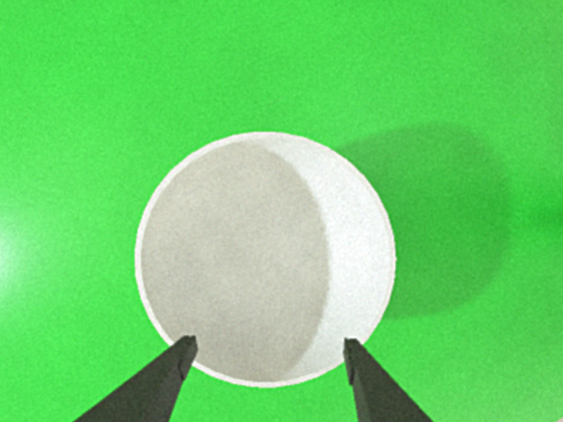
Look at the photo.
At what distance from the camera does the bowl seen at (265, 257) appear? Answer in a sentence.
Answer:
The camera is separated from the bowl seen at (265, 257) by 189 millimetres.
Determine whether the surface at (199, 186) is located at a distance greater than 300 millimetres from the camera. Return a boolean.
Answer:
false
Depth estimate for the surface at (364, 151), please. Answer in a sentence.
Answer:
The surface at (364, 151) lies at roughly 195 millimetres from the camera.
Tell me how far into the scene the surface at (152, 289) sits, measured from the camera. Answer in a sentence.
Answer:
From where the picture was taken, the surface at (152, 289) is about 145 millimetres away.
How far off is the surface at (262, 273) from whoever took this picture? Answer in a sentence.
Answer:
The camera is separated from the surface at (262, 273) by 189 millimetres.
Measure the straight-line distance from the bowl seen at (265, 257) to the surface at (262, 273). Answer in a sentence.
Answer:
The segment joining the bowl seen at (265, 257) and the surface at (262, 273) has a length of 10 millimetres.
